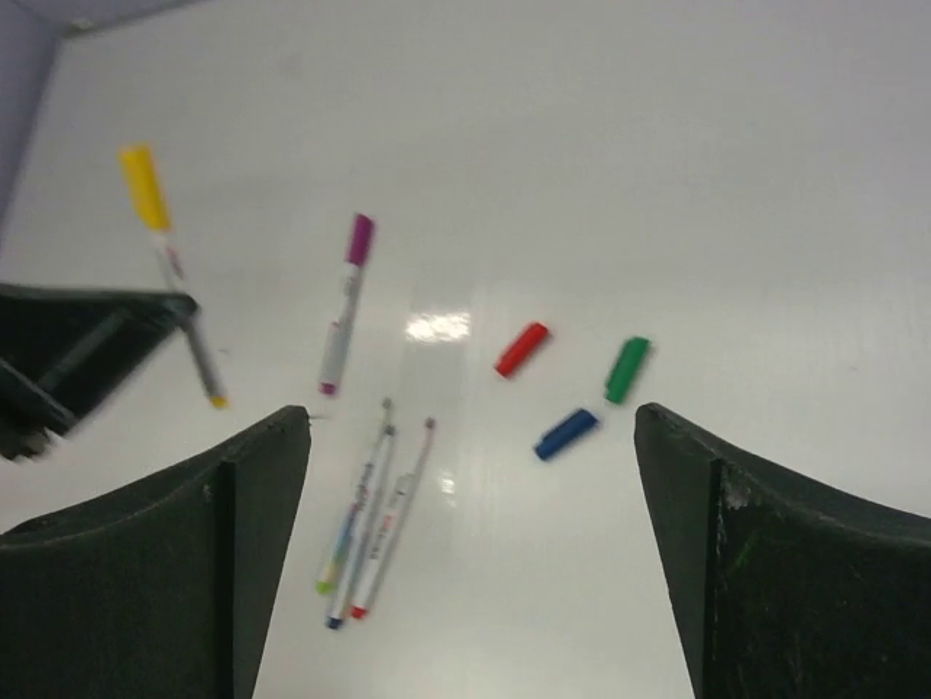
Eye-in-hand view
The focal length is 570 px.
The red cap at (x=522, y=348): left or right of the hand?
From what I can see, right.

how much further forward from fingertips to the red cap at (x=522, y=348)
0.15 m forward.

